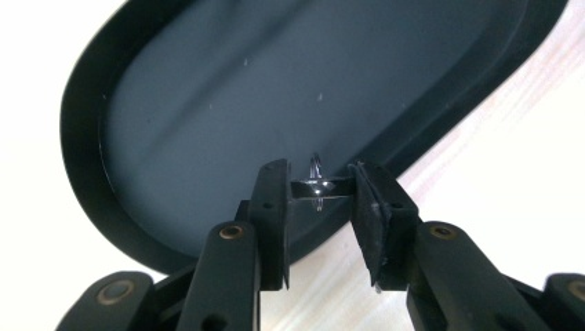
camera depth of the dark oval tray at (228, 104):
176 mm
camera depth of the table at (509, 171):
190 mm
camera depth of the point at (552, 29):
183 mm
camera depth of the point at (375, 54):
177 mm
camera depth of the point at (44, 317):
182 mm
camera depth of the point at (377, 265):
81 mm
